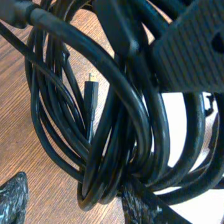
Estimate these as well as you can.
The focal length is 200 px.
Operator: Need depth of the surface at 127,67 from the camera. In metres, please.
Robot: ~0.078 m
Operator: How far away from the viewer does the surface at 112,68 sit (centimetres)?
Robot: ~7.7 cm
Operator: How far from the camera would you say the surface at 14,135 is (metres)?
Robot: ~0.193 m
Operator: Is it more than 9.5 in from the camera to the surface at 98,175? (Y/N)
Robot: N
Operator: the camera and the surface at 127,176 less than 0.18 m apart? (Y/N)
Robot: Y
